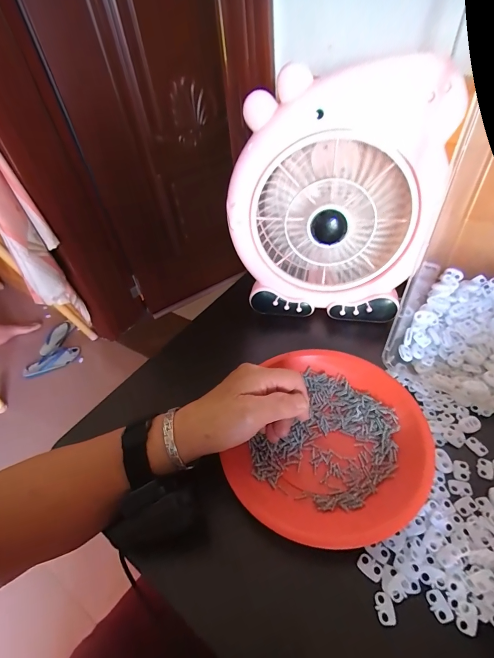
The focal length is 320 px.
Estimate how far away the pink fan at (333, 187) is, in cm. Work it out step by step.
Edges: (368, 61), (367, 322)
Physical size ~ 32.5 cm
Size in the image = sqrt((368 - 367)**2 + (322 - 61)**2) = 261 px
Depth = focal length * physical size / size in the image = 320 * 32.5 / 261 = 39.8 cm
